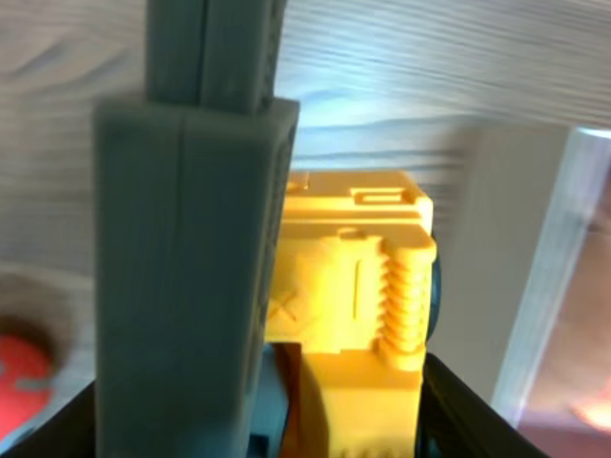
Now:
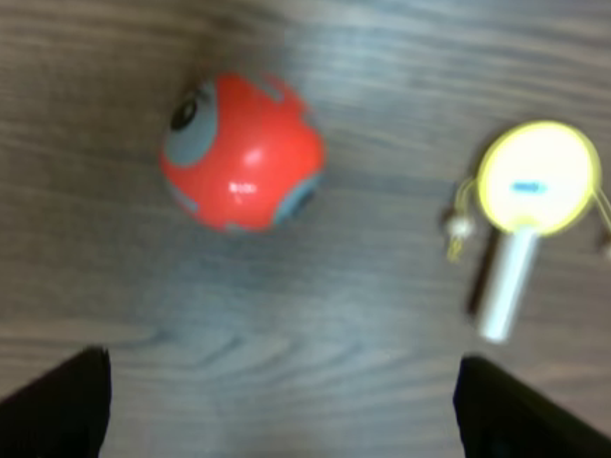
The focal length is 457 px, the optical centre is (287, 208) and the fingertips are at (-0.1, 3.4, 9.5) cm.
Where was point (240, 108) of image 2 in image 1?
out of view
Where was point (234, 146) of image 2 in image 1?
out of view
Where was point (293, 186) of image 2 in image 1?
[10, 431]
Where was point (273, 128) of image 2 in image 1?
out of view
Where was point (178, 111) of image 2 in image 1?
out of view
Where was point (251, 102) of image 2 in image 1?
out of view
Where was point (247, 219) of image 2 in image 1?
out of view
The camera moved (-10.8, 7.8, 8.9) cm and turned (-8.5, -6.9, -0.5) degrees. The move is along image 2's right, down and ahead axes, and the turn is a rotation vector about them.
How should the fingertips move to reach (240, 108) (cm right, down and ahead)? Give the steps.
Match in image 1: out of view, so can't triangulate
Depth ≈ 14.3 cm
Right of the camera = (x − centre x) × depth ÷ focal length = (240 − 287) × 14.3 ÷ 457 = -1.5 cm
Down from the camera = (y − centre y) × depth ÷ focal length = (108 − 208) × 14.3 ÷ 457 = -3.1 cm
From the fingertips = (right, down, depth) − fingertips = (-1.5, -3.1, 14.3) − (-0.1, 3.4, 9.5) = (-1.4, -6.5, 4.8) cm
Between the fingers? no
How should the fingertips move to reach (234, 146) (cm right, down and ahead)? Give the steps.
Match in image 1: out of view, so can't triangulate
Depth ≈ 14.2 cm
Right of the camera = (x − centre x) × depth ÷ focal length = (234 − 287) × 14.2 ÷ 457 = -1.6 cm
Down from the camera = (y − centre y) × depth ÷ focal length = (146 − 208) × 14.2 ÷ 457 = -1.9 cm
From the fingertips = (right, down, depth) − fingertips = (-1.6, -1.9, 14.2) − (-0.1, 3.4, 9.5) = (-1.5, -5.3, 4.7) cm
Between the fingers? no
